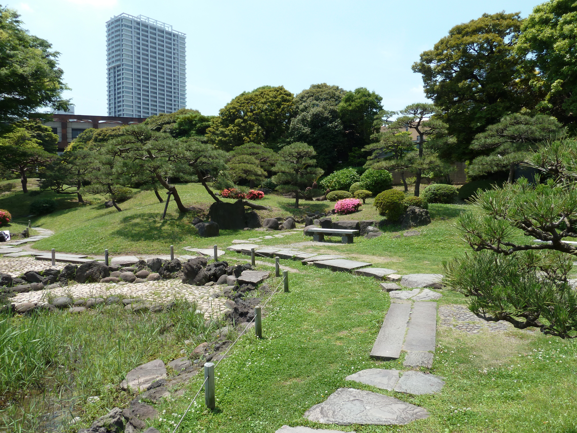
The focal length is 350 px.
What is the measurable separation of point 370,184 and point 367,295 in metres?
15.5

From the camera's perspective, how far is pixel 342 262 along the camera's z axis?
9281mm

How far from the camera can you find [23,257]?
13.1 metres

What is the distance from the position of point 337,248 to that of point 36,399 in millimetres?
9127

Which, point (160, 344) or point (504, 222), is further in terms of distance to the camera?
point (160, 344)

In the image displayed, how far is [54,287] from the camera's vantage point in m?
9.18

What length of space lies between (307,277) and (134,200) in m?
20.3

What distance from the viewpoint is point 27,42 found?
18125 millimetres

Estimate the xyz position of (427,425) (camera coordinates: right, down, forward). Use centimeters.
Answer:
(117, 175, 292)

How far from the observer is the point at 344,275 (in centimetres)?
818

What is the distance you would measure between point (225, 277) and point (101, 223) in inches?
414

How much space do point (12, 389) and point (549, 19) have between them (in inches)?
899

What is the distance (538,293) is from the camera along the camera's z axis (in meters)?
2.48

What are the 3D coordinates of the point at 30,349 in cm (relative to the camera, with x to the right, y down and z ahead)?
(-350, 180, 471)

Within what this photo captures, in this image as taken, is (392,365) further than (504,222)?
Yes

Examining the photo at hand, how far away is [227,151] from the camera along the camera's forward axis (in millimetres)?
31859

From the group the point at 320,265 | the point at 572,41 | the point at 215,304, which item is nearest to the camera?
the point at 215,304

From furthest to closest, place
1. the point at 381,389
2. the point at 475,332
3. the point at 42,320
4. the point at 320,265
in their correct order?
the point at 320,265 → the point at 42,320 → the point at 475,332 → the point at 381,389

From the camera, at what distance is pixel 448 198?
56.9ft

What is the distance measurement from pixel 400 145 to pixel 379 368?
14.0 m

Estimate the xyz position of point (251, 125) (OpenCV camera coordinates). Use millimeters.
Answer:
(-3264, -7962, 30453)

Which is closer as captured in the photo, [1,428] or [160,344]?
[1,428]

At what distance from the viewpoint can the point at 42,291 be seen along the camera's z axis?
29.3 ft
